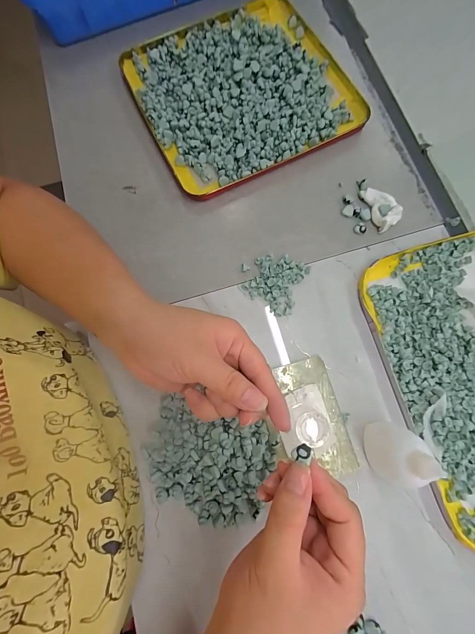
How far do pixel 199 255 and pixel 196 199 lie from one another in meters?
0.068

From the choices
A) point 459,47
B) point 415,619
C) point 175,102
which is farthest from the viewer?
point 459,47

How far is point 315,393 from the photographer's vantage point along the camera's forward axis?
0.894 ft

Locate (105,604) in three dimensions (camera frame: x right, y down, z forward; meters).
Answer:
(-0.082, 0.181, 0.189)

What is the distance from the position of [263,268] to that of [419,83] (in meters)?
0.678

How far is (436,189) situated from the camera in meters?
0.614

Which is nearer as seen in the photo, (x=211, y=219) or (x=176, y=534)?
(x=176, y=534)

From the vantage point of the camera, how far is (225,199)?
33.4 cm

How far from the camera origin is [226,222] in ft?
1.063

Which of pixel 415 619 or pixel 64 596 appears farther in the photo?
pixel 415 619

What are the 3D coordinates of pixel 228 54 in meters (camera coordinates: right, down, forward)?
(-0.010, -0.334, 0.366)

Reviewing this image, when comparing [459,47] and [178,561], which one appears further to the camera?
[459,47]

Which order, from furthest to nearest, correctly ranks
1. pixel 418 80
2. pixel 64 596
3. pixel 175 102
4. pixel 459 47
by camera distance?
pixel 418 80 → pixel 459 47 → pixel 175 102 → pixel 64 596

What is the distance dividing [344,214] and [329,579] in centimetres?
30.9

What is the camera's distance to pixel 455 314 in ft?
0.910

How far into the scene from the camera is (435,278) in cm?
28.9

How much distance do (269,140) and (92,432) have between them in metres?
0.343

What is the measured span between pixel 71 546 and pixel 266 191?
35.7cm

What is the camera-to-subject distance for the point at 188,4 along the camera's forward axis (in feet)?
1.361

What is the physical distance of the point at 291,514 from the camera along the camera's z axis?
159 mm

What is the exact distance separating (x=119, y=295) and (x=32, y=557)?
6.59 inches

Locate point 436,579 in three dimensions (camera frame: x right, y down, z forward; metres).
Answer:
(0.167, 0.218, 0.239)

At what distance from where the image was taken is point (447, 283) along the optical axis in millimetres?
288
